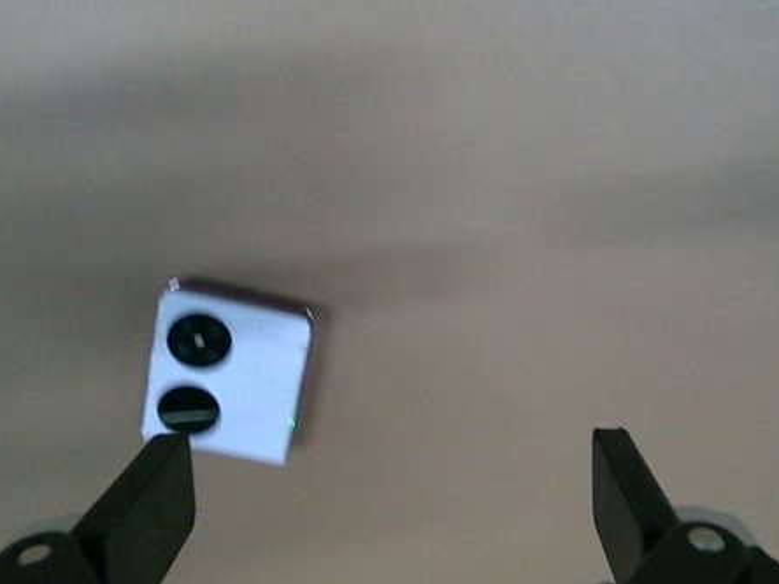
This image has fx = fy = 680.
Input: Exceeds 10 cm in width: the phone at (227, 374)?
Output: No
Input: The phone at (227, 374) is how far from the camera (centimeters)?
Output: 33.1 cm
